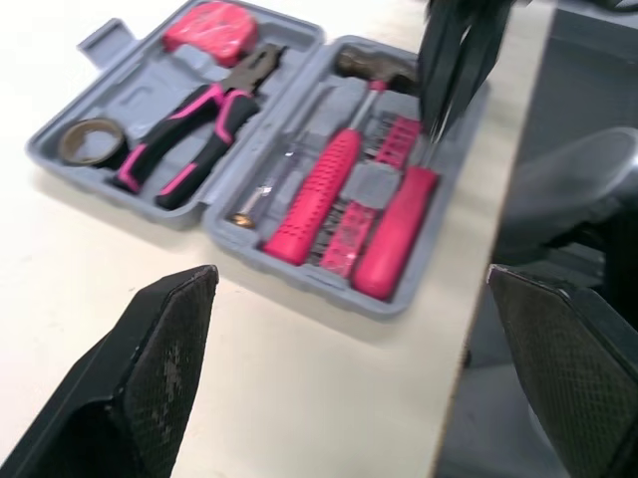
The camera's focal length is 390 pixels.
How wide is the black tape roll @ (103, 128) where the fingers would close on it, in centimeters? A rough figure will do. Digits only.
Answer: 4
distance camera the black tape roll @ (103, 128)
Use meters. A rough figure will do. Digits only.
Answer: 0.25
